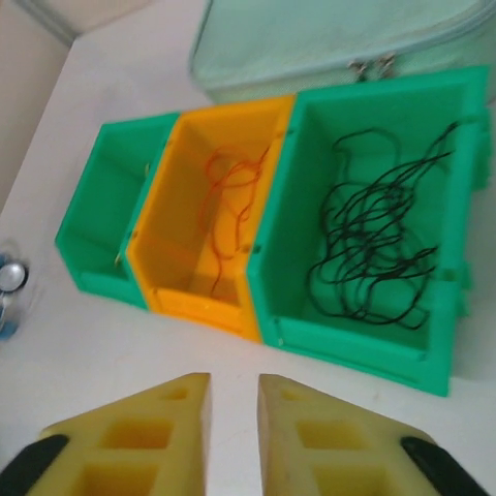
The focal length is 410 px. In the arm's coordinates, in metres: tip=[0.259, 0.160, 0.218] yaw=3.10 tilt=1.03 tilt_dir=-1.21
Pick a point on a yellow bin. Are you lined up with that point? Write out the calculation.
Yellow bin: pixel (191, 243)
Spot straight below the gripper: (413, 421)
Error right in the picture ≈ -0.168 m
Error up in the picture ≈ 0.158 m
Picture right, in the arm's axes = (cos(yaw), sin(yaw)) = (cos(3.10), sin(3.10)) = (-0.999, 0.042)
Picture up, in the arm's axes = (-sin(yaw), cos(yaw)) = (-0.042, -0.999)
Move = error right × picture right + error up × picture up = -0.168 × (-0.999, 0.042) + 0.158 × (-0.042, -0.999) = (0.161, -0.165) m
New position = tip + move = (0.259, 0.160) + (0.161, -0.165) = (0.420, -0.005) m
Length of the move = √(0.161² + (-0.165)²) = 0.231 m
Lined up (within 0.02 m)? 0.231 ≥ 0.02, so no
